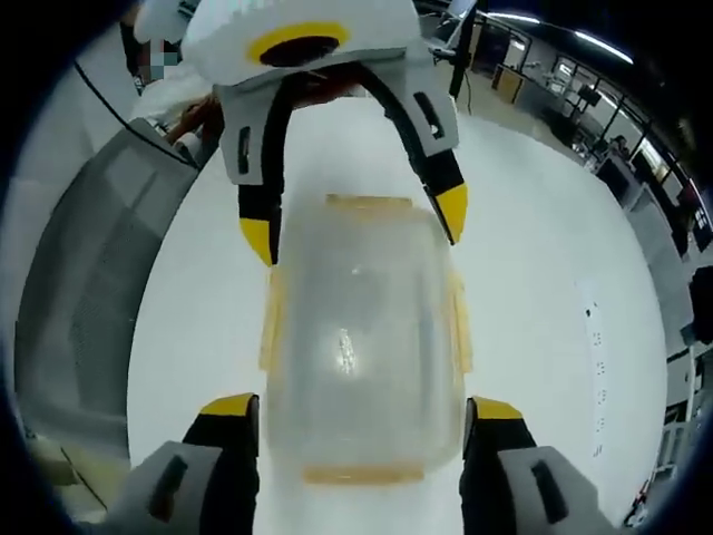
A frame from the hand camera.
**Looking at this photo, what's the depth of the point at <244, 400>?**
around 3.6 in

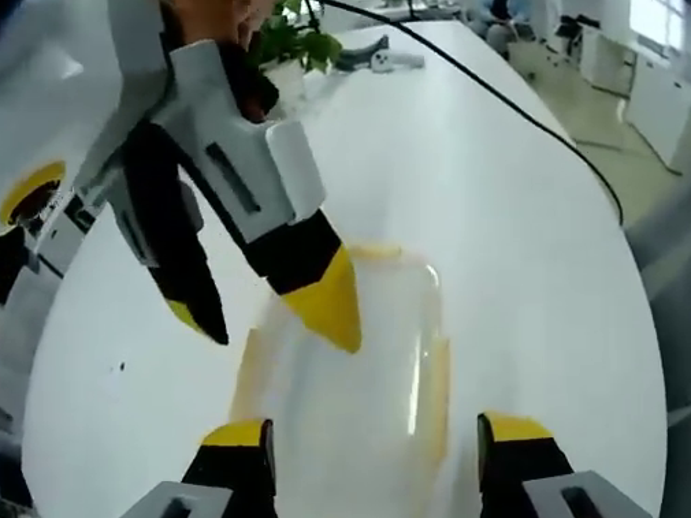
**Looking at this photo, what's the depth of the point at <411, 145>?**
around 14.6 in

